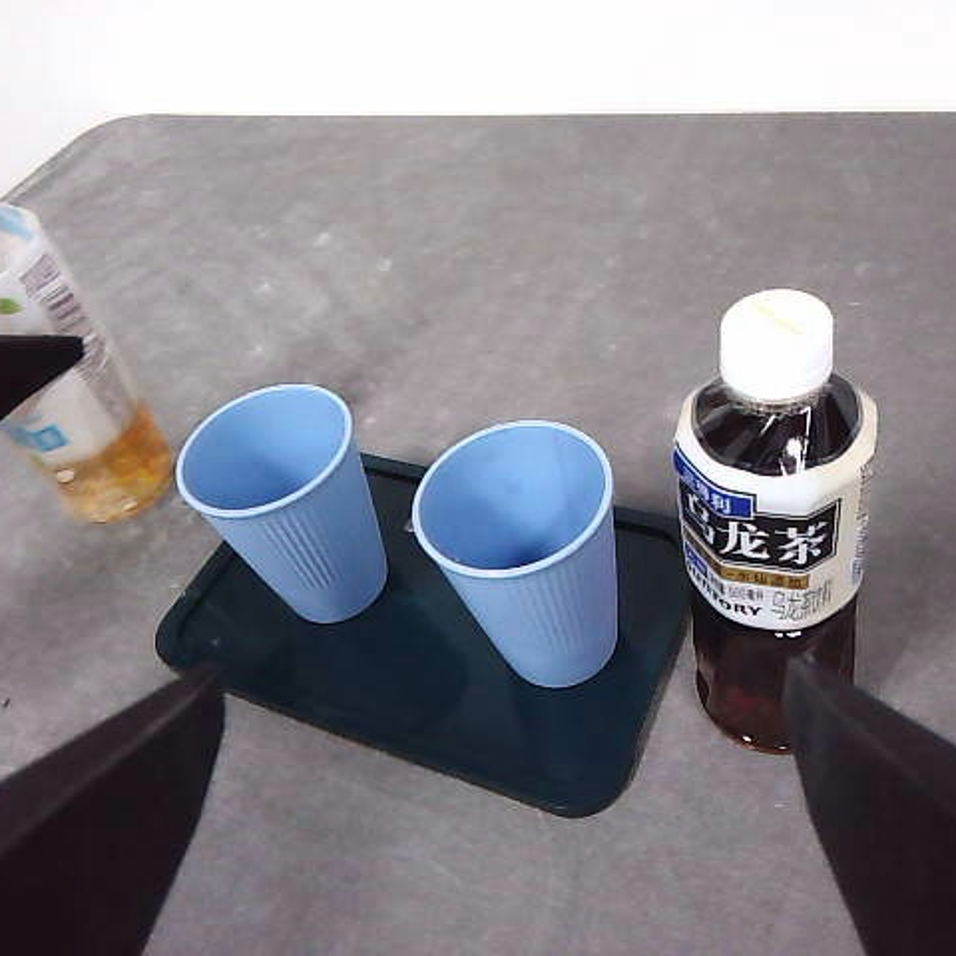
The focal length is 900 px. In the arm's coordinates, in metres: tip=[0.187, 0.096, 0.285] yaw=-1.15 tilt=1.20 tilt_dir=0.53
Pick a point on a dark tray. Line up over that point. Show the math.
Dark tray: pixel (405, 678)
Going straight down, the gripper lands: below the picture
Offset right in the picture ≈ -0.115 m
Offset up in the picture ≈ 0.178 m
Picture right, in the arm's axes = (cos(yaw), sin(yaw)) = (cos(-1.15), sin(-1.15)) = (0.408, -0.913)
Picture up, in the arm's axes = (-sin(yaw), cos(yaw)) = (0.913, 0.408)
Move = offset right × picture right + offset up × picture up = -0.115 × (0.408, -0.913) + 0.178 × (0.913, 0.408) = (0.116, 0.178) m
Target = tip + move = (0.187, 0.096) + (0.116, 0.178) = (0.303, 0.274) m
Length of the move = √(0.116² + 0.178²) = 0.212 m
Lined up before moving (within 0.02 m)? 0.212 ≥ 0.02, so no
